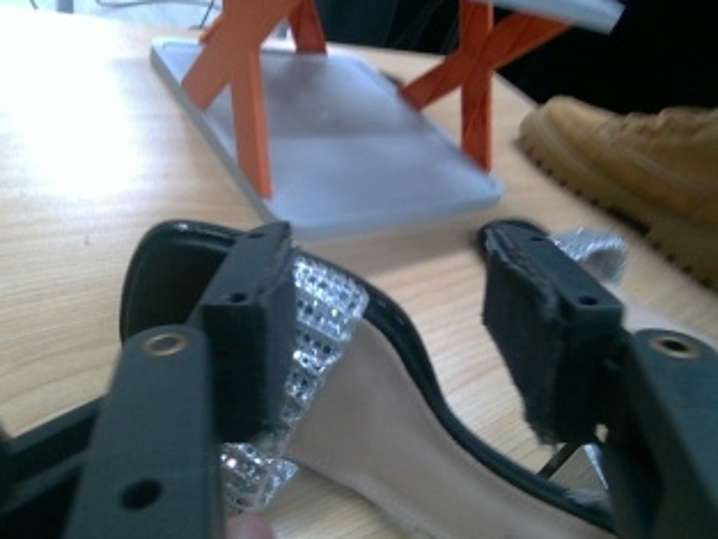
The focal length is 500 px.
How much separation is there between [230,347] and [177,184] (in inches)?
10.45

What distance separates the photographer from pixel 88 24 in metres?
0.43

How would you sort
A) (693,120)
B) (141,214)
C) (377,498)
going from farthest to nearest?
(693,120) → (141,214) → (377,498)

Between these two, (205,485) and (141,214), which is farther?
(141,214)

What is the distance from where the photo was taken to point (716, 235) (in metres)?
0.45

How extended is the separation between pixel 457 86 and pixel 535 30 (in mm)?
89

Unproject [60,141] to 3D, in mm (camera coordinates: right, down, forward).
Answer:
(-187, -81, 311)

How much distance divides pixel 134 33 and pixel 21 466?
18.84 inches

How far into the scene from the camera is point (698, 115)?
0.44 meters

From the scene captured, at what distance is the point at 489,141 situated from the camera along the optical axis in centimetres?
45.9

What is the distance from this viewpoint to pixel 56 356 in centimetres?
21.2

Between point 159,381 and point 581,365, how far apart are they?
65 millimetres

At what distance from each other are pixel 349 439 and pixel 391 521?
0.170ft

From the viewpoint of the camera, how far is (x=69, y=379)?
0.21 m

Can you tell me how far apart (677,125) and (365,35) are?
1.63 meters

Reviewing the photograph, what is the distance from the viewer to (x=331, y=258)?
12.58 inches

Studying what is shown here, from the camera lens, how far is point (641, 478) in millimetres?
70

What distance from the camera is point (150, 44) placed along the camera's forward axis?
443 millimetres

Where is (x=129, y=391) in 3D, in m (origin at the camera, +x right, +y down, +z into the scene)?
(-0.030, 0.016, 0.065)

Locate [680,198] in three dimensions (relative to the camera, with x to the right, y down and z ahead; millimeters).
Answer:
(298, -66, 459)

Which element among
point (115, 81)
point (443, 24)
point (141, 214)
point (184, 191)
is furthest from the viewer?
point (443, 24)

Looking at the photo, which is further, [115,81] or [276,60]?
[276,60]

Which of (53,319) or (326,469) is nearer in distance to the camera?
(326,469)
